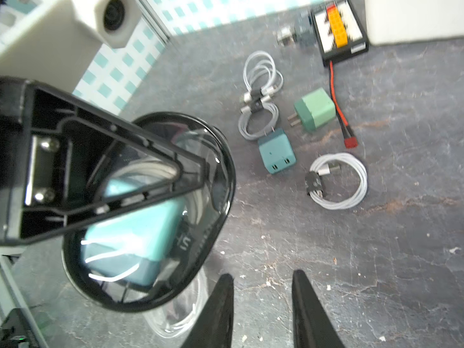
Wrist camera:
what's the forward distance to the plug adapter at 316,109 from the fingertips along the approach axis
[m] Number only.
0.227
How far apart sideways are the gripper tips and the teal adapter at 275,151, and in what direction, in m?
right 0.020
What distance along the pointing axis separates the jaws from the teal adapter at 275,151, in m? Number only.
0.201
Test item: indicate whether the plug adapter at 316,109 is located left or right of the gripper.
right
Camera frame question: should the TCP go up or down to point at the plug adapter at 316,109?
up
